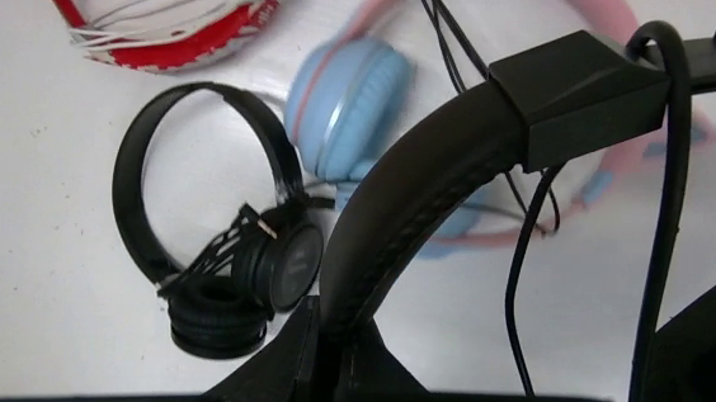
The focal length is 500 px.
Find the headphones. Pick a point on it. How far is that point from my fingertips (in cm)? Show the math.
Where the fingertips would meet: pixel (337, 313), depth ≈ 14.9 cm
Headphones: pixel (272, 250), depth ≈ 30.8 cm
Ahead = object depth - fingertip depth = 30.8 - 14.9 = 15.9 cm
Right of the fingertips ≈ -4.7 cm
Down from the fingertips ≈ -2.1 cm
Straight-line distance = sqrt(ahead^2 + right^2 + down^2) = sqrt(15.9^2 + (-4.7)^2 + (-2.1)^2) = 16.7 cm
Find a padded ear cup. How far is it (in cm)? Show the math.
Location: (339, 119)
Opposite edges: (311, 173), (373, 38)
Apparent size = sqrt((373 - 311)^2 + (173 - 38)^2) = 149 px
True size ≈ 8.3 cm
Depth = focal length * true size / apparent size = 500 * 8.3 / 149 = 27.9 cm
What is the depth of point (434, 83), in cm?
32.7
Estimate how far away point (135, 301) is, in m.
0.405
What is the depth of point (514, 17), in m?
0.311
